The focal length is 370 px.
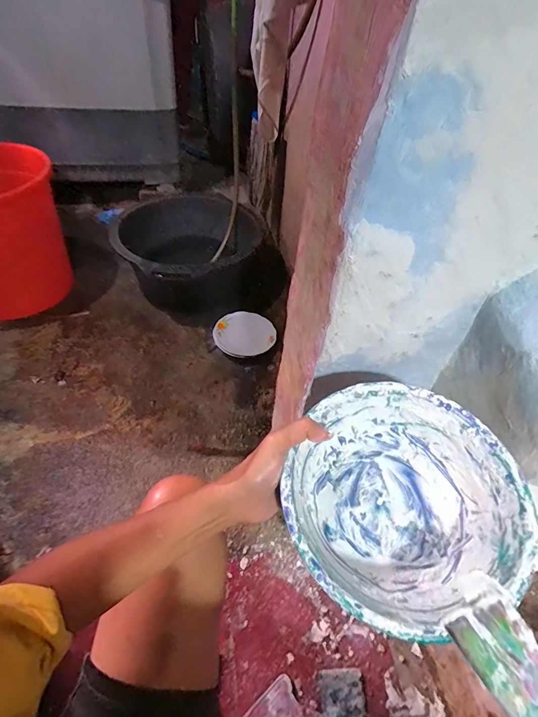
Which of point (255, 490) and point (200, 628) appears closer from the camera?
point (255, 490)

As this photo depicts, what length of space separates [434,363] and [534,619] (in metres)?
0.322

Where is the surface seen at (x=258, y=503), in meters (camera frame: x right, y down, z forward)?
(-0.009, 0.126, 0.325)

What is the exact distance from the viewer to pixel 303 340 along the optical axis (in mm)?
481

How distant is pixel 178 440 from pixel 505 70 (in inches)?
37.56

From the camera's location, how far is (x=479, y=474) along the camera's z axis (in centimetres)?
34.1

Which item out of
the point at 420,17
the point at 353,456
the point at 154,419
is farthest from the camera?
the point at 154,419

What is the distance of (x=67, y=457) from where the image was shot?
939 mm

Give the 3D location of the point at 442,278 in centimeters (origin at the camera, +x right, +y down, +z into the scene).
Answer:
(16.5, -7.6, 35.5)

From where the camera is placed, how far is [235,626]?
72.6 centimetres

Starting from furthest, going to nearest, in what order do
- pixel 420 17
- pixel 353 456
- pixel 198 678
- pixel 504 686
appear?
pixel 198 678, pixel 353 456, pixel 504 686, pixel 420 17

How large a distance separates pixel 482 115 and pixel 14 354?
128.7 centimetres

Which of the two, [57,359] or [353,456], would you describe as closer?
[353,456]

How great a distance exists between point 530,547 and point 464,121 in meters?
0.311

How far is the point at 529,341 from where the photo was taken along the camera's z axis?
0.357 meters

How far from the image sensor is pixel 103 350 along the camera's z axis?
121.8cm

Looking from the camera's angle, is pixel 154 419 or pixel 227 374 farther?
pixel 227 374

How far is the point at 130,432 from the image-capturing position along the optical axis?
3.297 ft

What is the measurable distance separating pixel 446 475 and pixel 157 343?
1055 millimetres

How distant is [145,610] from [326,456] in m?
0.292

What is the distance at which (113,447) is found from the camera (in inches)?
38.22

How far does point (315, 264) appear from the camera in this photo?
0.406 metres

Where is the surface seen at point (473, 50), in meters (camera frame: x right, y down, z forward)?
(0.123, -0.184, 0.224)
